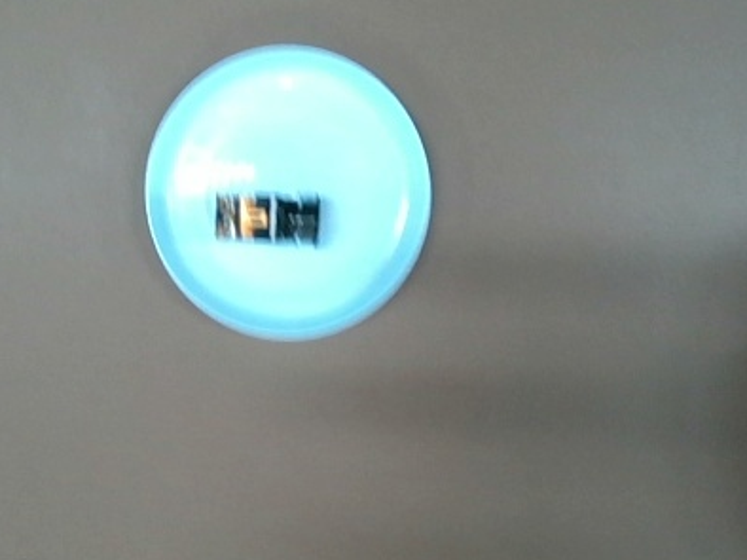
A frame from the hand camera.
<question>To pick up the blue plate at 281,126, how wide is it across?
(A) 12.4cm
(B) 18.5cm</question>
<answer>B</answer>
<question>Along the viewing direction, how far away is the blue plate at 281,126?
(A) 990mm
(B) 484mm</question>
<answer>B</answer>
